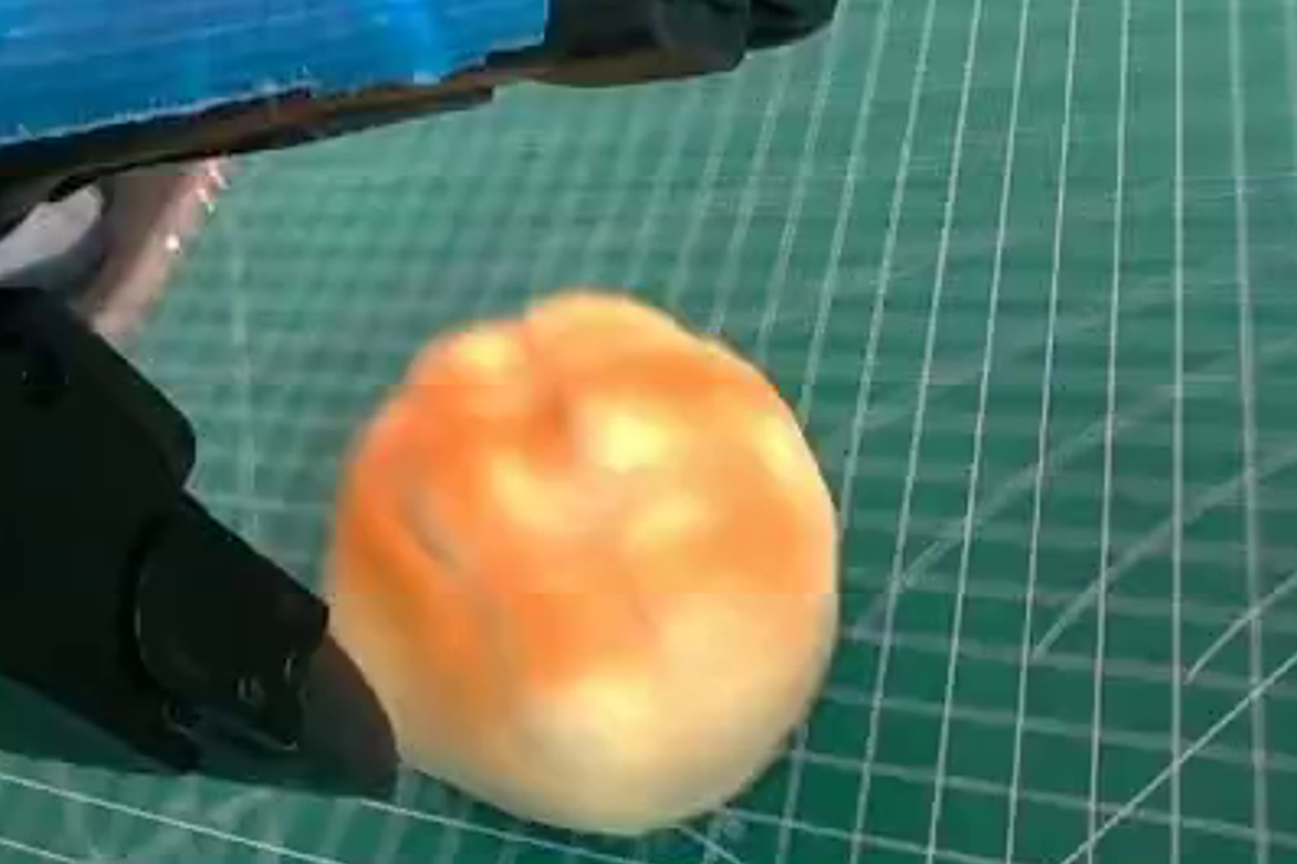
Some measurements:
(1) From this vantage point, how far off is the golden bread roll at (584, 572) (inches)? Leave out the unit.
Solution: 6
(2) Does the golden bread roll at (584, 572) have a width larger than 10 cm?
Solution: No
